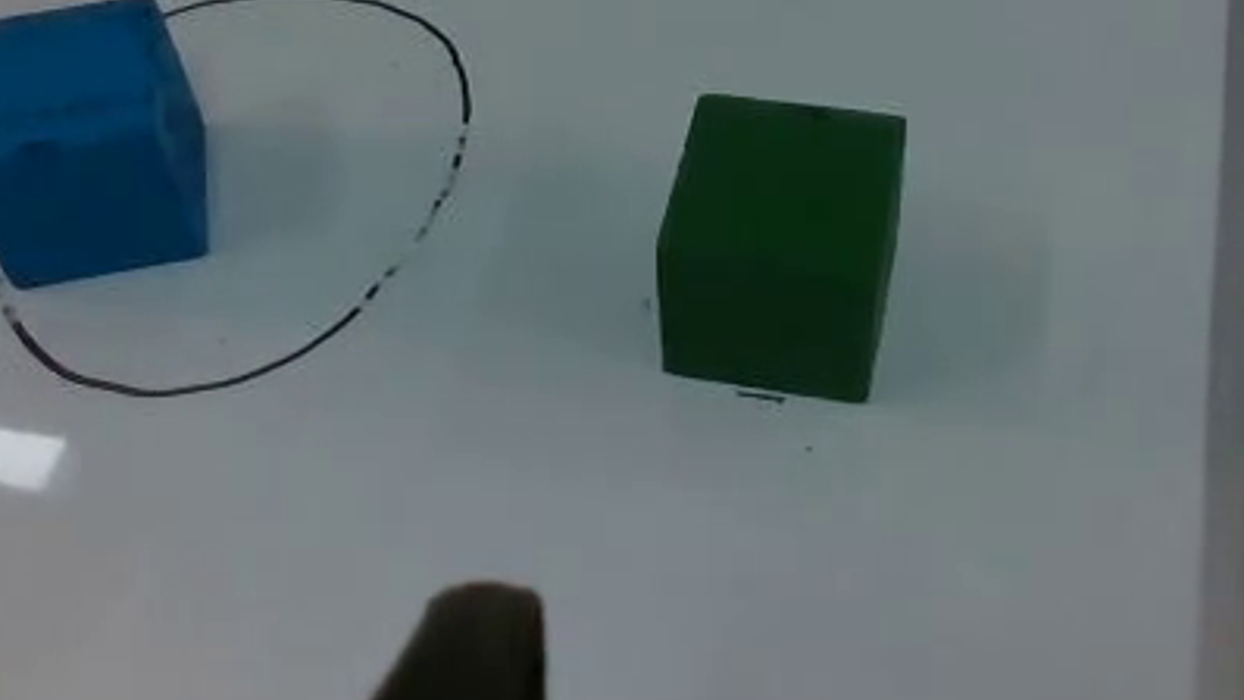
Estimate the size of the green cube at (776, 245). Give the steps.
Actual size ≈ 6.6 cm
Opposite edges: (756, 386), (797, 104)
Size in the image = √((797 - 756)² + (386 - 104)²) = 285 px
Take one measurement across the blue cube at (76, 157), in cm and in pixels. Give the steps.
Actual size ≈ 6.7 cm
Opposite edges: (50, 9), (98, 274)
Size in the image = √((98 - 50)² + (274 - 9)²) = 269 px
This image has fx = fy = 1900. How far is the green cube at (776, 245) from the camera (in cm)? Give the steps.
Depth = focal length · actual size / size in the image = 1900 · 6.6 / 285 = 44.0 cm
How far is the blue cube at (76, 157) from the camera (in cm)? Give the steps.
Depth = focal length · actual size / size in the image = 1900 · 6.7 / 269 = 47.3 cm
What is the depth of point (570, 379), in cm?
45.3
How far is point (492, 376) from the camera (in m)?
0.455
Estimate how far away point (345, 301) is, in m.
0.474
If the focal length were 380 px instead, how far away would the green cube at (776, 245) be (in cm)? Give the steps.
Depth = focal length · actual size / size in the image = 380 · 6.6 / 285 = 8.8 cm
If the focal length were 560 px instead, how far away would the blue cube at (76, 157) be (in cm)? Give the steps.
Depth = focal length · actual size / size in the image = 560 · 6.7 / 269 = 13.9 cm
